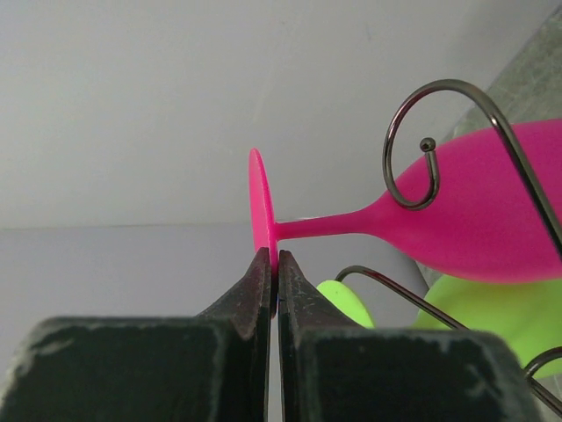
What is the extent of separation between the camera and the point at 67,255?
446mm

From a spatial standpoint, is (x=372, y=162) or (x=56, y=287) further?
(x=372, y=162)

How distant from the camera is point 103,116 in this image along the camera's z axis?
14.10 inches

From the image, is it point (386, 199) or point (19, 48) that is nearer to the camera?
point (386, 199)

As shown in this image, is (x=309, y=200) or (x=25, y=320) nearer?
(x=25, y=320)

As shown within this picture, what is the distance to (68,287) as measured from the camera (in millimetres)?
422

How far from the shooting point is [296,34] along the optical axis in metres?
0.340

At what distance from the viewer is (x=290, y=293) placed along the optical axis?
9.5 centimetres

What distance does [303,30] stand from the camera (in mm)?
338

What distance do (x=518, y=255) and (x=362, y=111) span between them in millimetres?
330

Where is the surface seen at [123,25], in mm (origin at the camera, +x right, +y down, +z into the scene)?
(-136, -163, 296)

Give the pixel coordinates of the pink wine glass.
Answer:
(465, 215)

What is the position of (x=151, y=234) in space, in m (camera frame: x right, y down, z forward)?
(-0.188, 0.031, 0.500)

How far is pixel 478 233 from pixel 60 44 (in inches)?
13.77

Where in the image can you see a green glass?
[500,317]

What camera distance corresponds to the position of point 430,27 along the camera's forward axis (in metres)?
0.369

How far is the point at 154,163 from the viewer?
1.391 feet

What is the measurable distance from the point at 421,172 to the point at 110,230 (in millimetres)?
448

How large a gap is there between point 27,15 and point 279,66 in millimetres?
221
